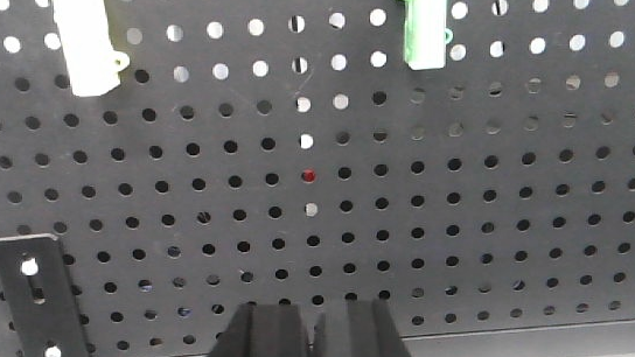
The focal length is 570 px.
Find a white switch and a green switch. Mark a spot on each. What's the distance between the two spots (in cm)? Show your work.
White switch: at (85, 40), depth: about 21.3 cm
Green switch: at (425, 13), depth: about 21.3 cm
Difference across the image: about 12.6 cm
Depth difference = 21.3 - 21.3 = 0.0 cm
Distance = sqrt(difference across the image^2 + depth difference^2) = sqrt(12.6^2 + 0.0^2) = 12.6 cm
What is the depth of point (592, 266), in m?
0.278
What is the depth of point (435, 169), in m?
0.258
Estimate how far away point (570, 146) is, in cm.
25.6
